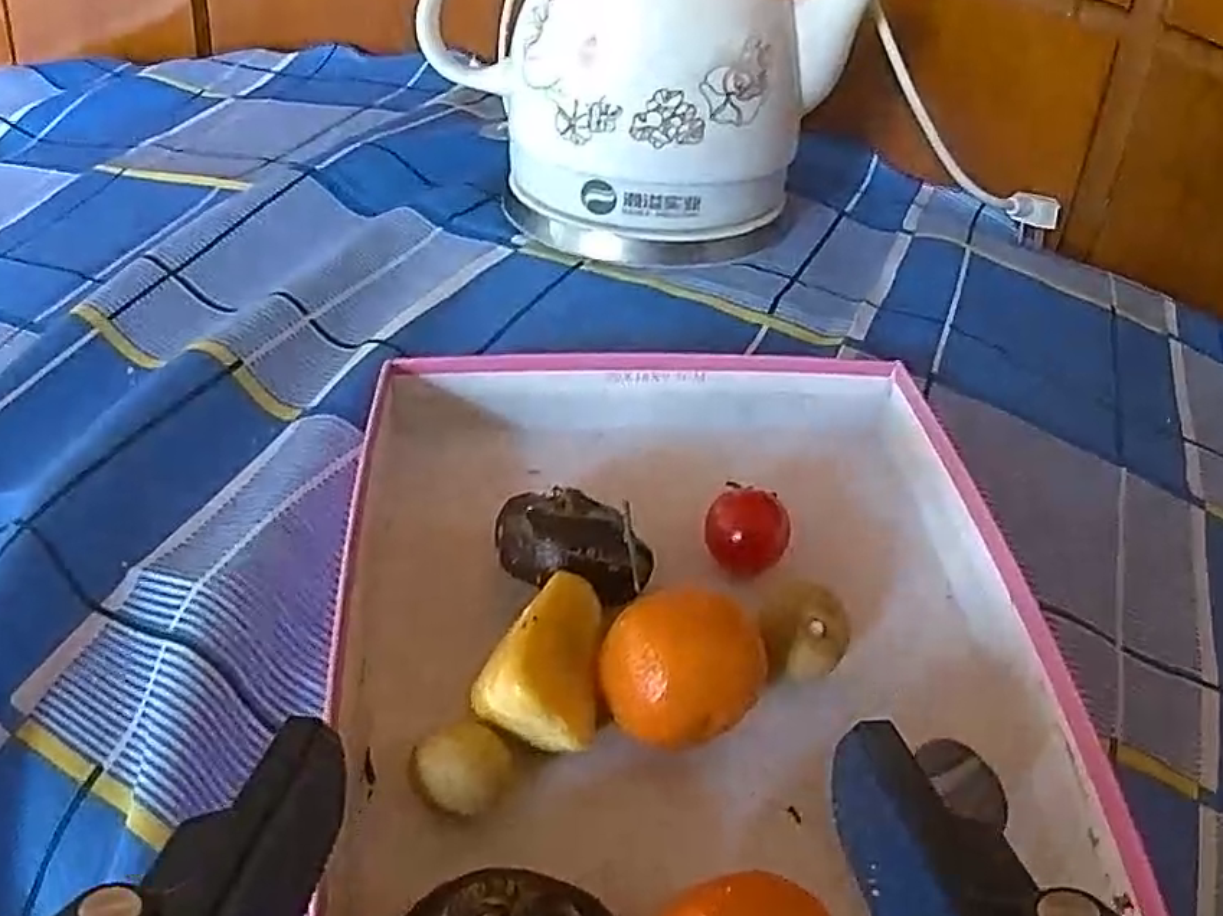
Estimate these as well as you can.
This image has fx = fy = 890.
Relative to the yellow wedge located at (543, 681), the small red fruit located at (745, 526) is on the right in the image.
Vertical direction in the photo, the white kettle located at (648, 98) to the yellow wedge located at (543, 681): down.
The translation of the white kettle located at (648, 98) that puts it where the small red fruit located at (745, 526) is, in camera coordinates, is 1.9 cm right, 18.3 cm down and 10.5 cm back.
